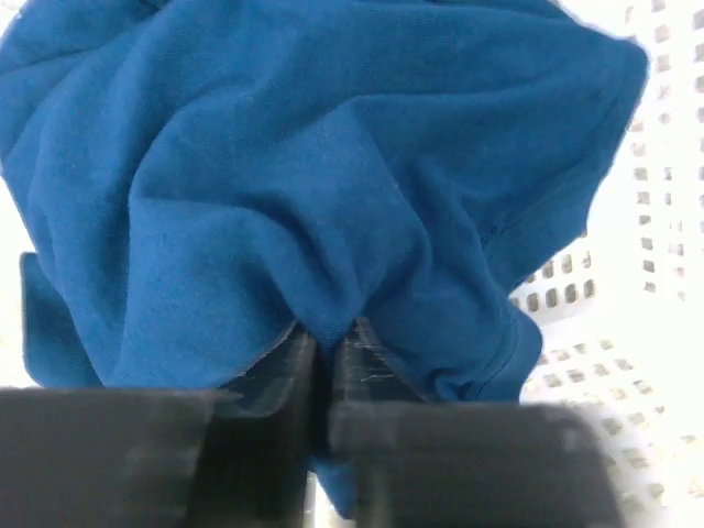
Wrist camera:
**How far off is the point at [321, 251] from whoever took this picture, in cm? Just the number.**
13.1

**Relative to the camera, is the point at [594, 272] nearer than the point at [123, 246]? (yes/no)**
no

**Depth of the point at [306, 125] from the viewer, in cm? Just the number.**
14.1

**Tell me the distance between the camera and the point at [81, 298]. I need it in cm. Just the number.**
15.0

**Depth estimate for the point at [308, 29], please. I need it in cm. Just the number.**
13.4

